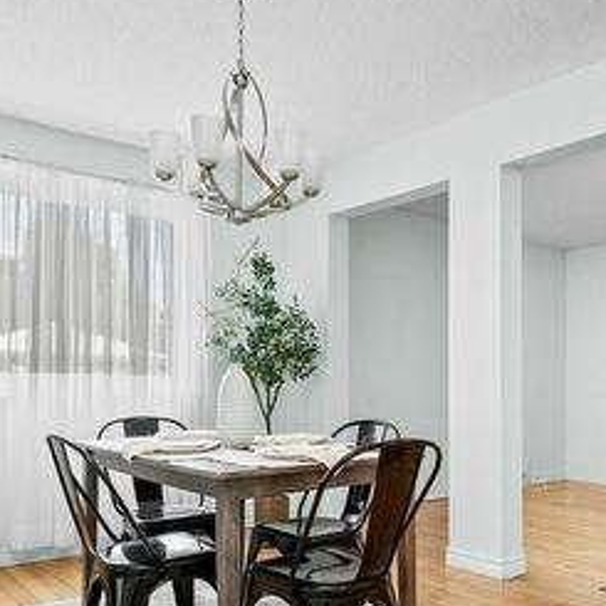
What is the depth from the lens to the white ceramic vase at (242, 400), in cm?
262.9
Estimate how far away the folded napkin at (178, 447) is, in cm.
240.0
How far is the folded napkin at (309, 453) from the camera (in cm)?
243.1
